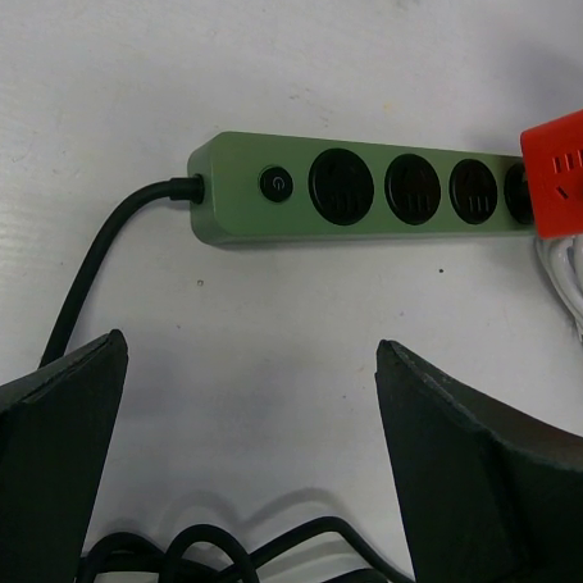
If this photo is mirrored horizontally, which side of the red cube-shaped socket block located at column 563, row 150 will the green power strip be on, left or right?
Right
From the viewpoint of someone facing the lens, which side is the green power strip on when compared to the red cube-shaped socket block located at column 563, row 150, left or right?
Right
